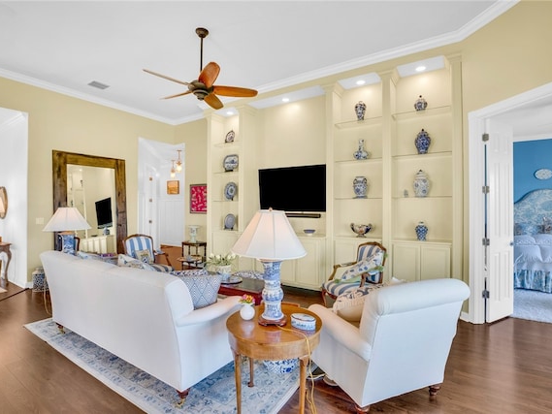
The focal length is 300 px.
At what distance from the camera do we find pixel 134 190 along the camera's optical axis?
6.36 metres

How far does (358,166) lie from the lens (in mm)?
4664

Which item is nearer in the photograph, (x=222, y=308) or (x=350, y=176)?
(x=222, y=308)

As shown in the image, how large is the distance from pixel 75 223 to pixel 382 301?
3736 millimetres

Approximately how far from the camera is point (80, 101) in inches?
214

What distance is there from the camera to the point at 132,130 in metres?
6.33

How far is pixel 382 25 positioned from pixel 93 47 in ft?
11.9

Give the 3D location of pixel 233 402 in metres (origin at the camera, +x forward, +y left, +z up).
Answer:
(2.09, 0.30, -1.39)

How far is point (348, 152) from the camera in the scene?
4725mm

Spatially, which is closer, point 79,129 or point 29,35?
point 29,35

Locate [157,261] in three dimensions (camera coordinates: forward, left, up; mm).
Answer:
(6072, 2444, -1122)

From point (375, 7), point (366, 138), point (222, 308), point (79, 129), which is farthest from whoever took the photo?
point (79, 129)

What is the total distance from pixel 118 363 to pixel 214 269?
4.61 feet

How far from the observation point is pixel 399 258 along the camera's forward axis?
4026mm

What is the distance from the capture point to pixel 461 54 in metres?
3.63

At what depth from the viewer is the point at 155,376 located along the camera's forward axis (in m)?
2.14

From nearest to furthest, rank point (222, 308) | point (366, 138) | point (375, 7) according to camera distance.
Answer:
point (222, 308), point (375, 7), point (366, 138)

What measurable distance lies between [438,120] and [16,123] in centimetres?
683

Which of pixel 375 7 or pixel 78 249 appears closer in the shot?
pixel 375 7

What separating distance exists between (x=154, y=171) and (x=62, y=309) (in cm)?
607

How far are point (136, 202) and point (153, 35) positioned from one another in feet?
12.3

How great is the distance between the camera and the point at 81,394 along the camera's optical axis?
2.16m

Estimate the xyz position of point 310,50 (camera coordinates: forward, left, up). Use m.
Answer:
(3.99, -0.47, 2.11)
